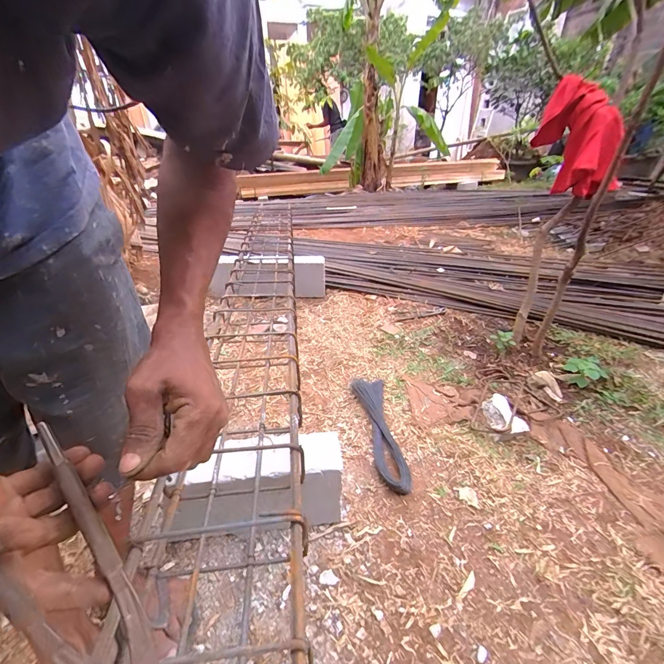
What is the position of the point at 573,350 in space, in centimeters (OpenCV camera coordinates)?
(94.4, 7.4, 133.6)

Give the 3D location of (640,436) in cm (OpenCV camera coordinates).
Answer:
(85.4, 28.9, 94.6)

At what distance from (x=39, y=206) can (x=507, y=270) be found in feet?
6.414

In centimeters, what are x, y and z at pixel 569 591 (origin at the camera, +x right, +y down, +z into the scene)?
(44.7, 48.8, 64.3)

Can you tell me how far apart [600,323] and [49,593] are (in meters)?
1.988

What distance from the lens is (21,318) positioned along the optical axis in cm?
35.8

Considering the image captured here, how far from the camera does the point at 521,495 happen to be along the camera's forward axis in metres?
0.814

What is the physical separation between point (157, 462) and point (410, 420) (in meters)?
0.909

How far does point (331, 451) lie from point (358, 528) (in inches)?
8.47

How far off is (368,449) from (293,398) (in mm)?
356

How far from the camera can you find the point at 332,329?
4.931ft

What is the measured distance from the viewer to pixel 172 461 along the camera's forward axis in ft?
0.764

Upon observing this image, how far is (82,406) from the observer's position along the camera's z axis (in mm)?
404

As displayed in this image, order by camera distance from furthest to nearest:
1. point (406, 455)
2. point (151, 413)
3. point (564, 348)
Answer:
point (564, 348)
point (406, 455)
point (151, 413)

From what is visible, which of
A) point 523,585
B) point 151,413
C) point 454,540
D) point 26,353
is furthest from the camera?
point 454,540

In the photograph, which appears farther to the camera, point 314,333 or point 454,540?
point 314,333

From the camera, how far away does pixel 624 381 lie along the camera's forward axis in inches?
44.72

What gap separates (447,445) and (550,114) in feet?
3.617

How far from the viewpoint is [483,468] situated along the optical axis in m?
0.889

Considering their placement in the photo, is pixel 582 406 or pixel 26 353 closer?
pixel 26 353

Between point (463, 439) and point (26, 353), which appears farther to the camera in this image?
point (463, 439)

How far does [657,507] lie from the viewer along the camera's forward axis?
2.468 ft

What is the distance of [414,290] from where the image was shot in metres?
1.722
